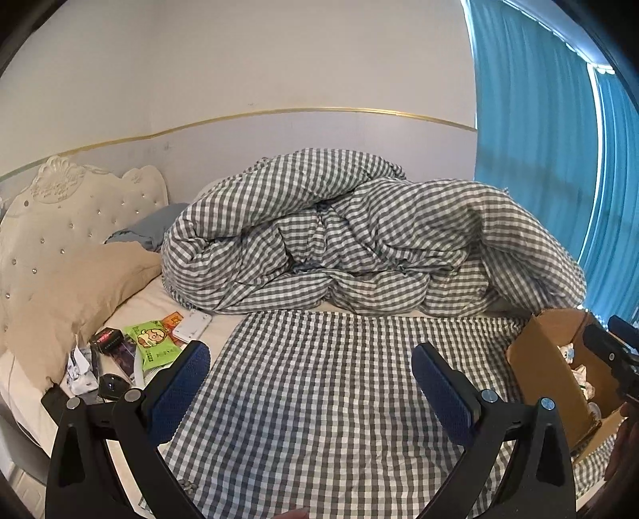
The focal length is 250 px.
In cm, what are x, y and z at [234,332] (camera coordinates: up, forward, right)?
(-13.5, 54.2, -17.5)

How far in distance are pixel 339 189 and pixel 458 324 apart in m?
0.45

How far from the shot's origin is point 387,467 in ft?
0.89

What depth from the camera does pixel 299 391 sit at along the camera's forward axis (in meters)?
0.42

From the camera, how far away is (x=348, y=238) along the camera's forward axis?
0.58m

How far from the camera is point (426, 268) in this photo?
54.7 cm

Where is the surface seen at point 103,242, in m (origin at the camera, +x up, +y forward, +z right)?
(0.157, 0.910, -1.043)

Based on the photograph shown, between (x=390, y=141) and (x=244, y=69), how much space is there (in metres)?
0.95

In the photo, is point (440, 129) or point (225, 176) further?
point (225, 176)

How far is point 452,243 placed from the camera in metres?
0.51

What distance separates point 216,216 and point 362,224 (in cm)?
32.4

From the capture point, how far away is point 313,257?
613 millimetres

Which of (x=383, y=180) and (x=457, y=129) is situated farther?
(x=457, y=129)

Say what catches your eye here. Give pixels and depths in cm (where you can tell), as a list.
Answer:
- tufted headboard (60, 208)
- beige pillow (72, 288)
- flat checked cloth (319, 399): 40.0 cm
- bunched grey-checked duvet (359, 239): 56.7 cm
- green snack packet (153, 339): 45.5 cm
- black box (106, 339): 43.4 cm

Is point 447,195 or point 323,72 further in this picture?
point 323,72

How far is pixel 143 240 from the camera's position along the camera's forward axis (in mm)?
934

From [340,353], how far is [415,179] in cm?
115.4

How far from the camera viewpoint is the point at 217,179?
54.22 inches
